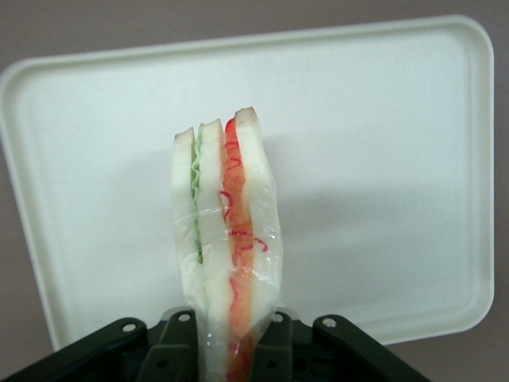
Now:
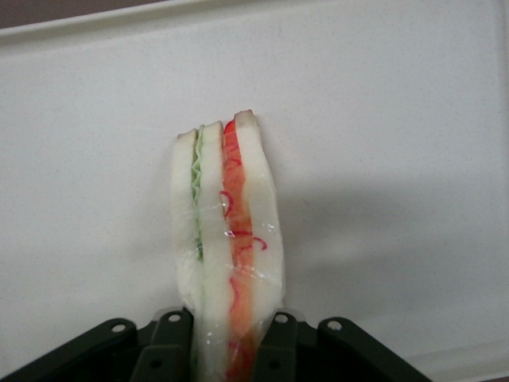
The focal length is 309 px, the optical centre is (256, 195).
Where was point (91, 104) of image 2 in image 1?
[164, 114]
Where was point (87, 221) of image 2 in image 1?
[154, 204]
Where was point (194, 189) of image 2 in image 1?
moved
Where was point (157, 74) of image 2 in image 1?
[216, 94]
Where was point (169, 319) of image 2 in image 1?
on the gripper
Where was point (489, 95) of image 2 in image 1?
[459, 126]
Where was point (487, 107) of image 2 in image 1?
[457, 135]
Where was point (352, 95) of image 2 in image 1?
[361, 120]
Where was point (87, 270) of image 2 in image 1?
[151, 242]
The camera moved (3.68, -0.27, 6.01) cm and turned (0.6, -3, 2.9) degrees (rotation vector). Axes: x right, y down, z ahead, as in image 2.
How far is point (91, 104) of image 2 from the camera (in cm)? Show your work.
Match in image 1: (164, 114)
Lens distortion: small
With the camera's turn undone = (164, 114) rotated by (-0.6, 3, -2.9) degrees = (178, 123)
Parallax in x = 178 − 91 = 87 px
Pixels from centre = 178 − 256 = -78 px
Depth = (focal length × move right − pixels from centre × move ahead) ÷ parallax = (309 × 3.68 − (-78) × 6.01) ÷ 87 = (1137.12 − (-468.78)) ÷ 87 = 1605.9 ÷ 87 = 18.5 cm
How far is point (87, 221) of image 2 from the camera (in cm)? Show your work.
Match in image 1: (154, 204)
Lens distortion: small
With the camera's turn undone = (154, 204) rotated by (-0.6, 3, -2.9) degrees = (172, 212)
Parallax in x = 172 − 87 = 85 px
Pixels from centre = 172 − 256 = -84 px
Depth = (focal length × move right − pixels from centre × move ahead) ÷ parallax = (309 × 3.68 − (-84) × 6.01) ÷ 85 = (1137.12 − (-504.84)) ÷ 85 = 1641.96 ÷ 85 = 19.3 cm
